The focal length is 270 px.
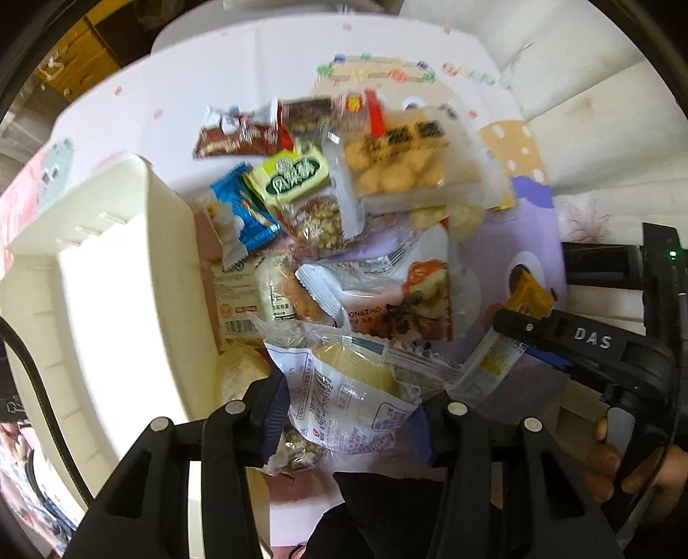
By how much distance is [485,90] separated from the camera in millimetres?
224

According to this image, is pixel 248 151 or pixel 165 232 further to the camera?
pixel 248 151

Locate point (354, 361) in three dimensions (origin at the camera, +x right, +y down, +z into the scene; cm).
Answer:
(0.4, 2.5, 9.3)

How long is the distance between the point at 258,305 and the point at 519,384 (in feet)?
0.949

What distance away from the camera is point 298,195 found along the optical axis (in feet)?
0.605

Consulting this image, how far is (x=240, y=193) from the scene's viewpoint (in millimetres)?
176

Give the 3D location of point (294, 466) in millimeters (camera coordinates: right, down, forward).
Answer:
(-39, 141, 179)

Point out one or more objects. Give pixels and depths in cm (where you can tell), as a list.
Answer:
- clear-wrapped yellow cake packet (352, 387)
- white storage box (103, 275)
- oat bar (494, 364): 18.4 cm

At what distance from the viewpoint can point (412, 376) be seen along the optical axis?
0.091m

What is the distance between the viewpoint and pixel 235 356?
0.577 ft

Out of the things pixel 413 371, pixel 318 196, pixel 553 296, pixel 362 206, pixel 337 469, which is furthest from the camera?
pixel 553 296

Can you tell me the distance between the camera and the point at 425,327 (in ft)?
0.574

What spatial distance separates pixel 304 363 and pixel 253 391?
2.2 cm

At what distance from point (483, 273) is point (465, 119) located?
170mm

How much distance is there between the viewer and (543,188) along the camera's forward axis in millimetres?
239

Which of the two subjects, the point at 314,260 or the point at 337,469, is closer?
the point at 314,260

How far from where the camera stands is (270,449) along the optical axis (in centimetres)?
7.3

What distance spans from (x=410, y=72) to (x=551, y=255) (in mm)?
267
